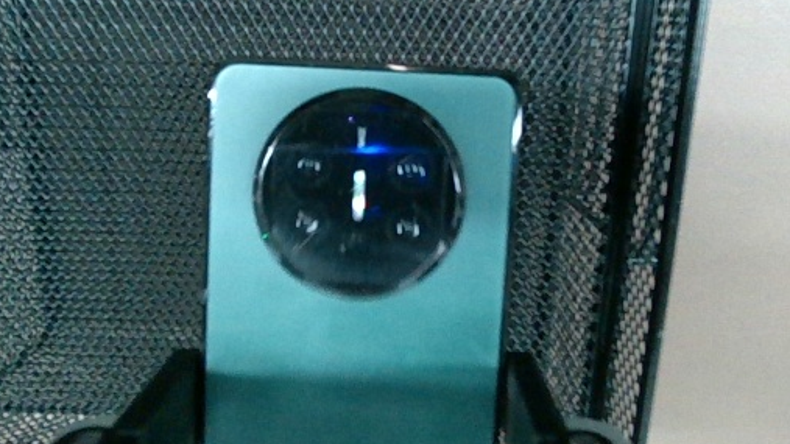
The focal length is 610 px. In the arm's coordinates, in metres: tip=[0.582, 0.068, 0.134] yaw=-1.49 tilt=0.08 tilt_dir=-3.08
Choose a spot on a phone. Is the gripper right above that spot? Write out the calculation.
Phone: pixel (360, 183)
Spot straight below the gripper: (358, 374)
Error right in the picture ≈ 0.004 m
Error up in the picture ≈ 0.059 m
Picture right, in the arm's axes = (cos(yaw), sin(yaw)) = (cos(-1.49), sin(-1.49)) = (0.081, -0.997)
Picture up, in the arm's axes = (-sin(yaw), cos(yaw)) = (0.997, 0.081)
Move = error right × picture right + error up × picture up = 0.004 × (0.081, -0.997) + 0.059 × (0.997, 0.081) = (0.059, 0.001) m
Goal = tip + move = (0.582, 0.068) + (0.059, 0.001) = (0.641, 0.069) m
Length of the move = √(0.059² + 0.001²) = 0.059 m
Lined up (within 0.02 m)? 0.059 ≥ 0.02, so no
